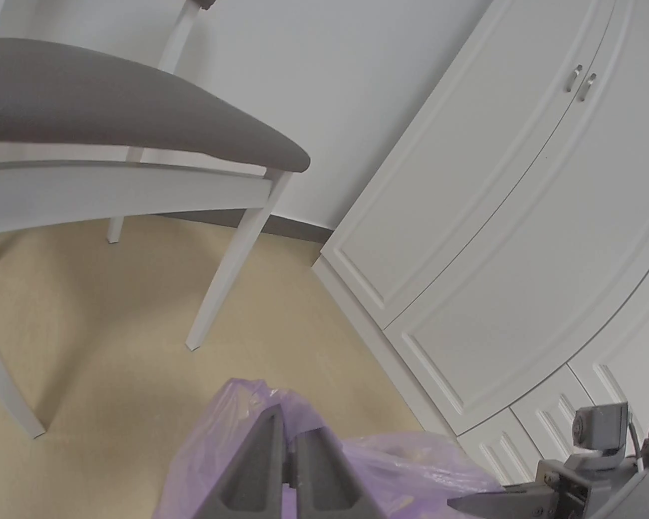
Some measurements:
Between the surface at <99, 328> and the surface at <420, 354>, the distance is 82.5 centimeters.
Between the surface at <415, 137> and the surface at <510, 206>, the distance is 37.4 centimeters.
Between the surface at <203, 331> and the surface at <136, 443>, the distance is 23.9 centimeters.
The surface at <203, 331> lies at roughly 45.5 centimeters from the camera.
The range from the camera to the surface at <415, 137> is 81.0 centimeters.
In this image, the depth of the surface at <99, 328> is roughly 36.5 centimeters.
